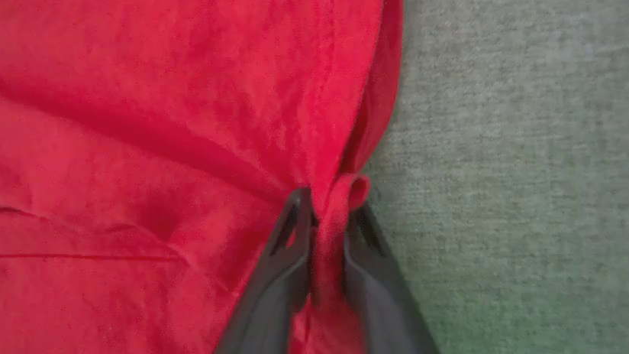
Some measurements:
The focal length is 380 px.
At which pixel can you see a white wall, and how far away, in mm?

I don't see a white wall.

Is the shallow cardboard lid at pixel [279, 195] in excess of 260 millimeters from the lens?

This image doesn't seem to have a shallow cardboard lid in it.

garment visible?

Yes

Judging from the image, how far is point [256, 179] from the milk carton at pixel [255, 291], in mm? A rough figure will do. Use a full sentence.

This image doesn't seem to have a milk carton in it.

